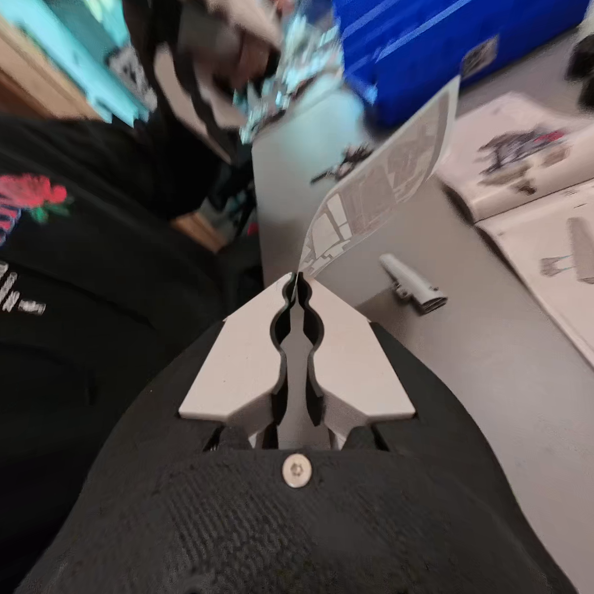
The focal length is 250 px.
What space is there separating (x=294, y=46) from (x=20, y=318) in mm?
931

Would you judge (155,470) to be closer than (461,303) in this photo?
Yes

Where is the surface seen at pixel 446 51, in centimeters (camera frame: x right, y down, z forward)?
(20.0, -32.9, 33.4)

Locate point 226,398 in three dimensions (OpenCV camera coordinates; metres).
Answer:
(-0.019, 0.027, 0.067)

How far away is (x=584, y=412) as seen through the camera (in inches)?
6.06

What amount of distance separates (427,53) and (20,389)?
0.561 meters

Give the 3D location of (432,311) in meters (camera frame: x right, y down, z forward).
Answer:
(0.124, 0.013, 0.228)

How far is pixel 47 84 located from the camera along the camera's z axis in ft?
1.820

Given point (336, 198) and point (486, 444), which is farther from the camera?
point (336, 198)

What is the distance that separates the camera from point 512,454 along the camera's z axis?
15.9cm

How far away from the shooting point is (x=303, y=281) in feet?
0.396

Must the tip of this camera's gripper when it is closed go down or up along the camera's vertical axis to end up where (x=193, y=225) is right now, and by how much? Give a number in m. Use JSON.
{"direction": "up", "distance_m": 0.239}

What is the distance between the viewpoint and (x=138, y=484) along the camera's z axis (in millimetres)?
51

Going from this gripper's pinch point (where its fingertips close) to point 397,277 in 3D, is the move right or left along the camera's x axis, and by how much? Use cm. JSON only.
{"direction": "right", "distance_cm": 10.3}

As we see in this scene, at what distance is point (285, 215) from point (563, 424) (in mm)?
391

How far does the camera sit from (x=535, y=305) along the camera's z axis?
195 mm

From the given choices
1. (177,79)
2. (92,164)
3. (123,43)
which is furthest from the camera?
(123,43)

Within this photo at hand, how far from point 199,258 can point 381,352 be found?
1.033 feet

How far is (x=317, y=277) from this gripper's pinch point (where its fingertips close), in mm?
164

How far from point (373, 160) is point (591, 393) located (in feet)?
0.661

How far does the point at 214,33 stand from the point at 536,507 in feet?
1.267

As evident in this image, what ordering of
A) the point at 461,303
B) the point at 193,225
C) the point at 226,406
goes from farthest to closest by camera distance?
the point at 193,225
the point at 461,303
the point at 226,406

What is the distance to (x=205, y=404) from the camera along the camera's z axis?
6.6cm

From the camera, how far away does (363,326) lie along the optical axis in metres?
0.093

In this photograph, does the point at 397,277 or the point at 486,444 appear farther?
the point at 397,277

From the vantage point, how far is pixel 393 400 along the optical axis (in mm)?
67

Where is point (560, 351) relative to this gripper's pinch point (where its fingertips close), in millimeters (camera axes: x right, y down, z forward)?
(184, 53, 21)
